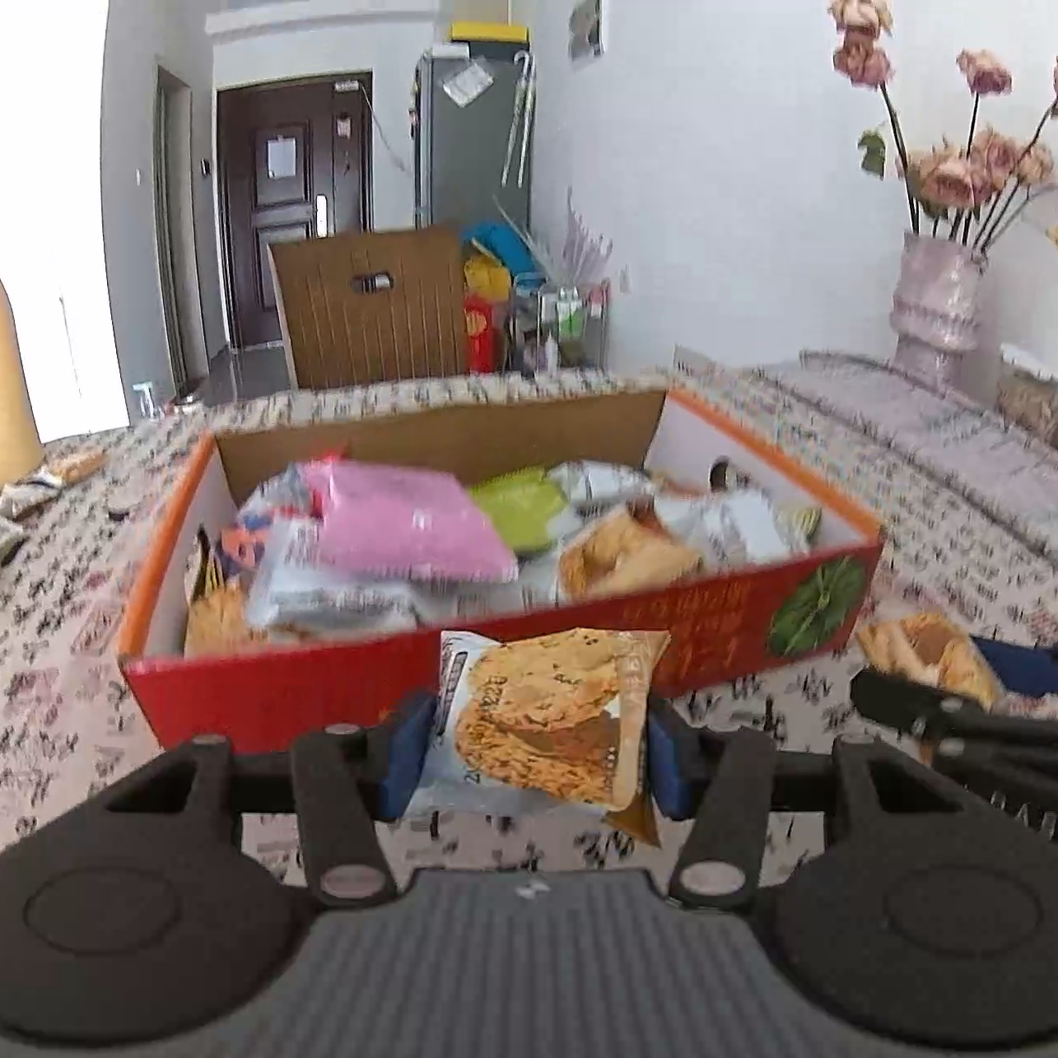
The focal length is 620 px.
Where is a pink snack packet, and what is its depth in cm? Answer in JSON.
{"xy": [389, 522], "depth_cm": 21.9}
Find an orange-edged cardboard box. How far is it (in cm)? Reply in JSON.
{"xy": [732, 626], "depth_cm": 24.4}
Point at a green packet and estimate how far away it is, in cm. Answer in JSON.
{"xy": [521, 503], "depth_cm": 36.7}
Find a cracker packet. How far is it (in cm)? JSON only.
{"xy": [539, 722], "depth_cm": 13.1}
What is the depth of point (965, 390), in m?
0.70
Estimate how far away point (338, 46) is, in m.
3.12
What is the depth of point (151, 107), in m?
2.08
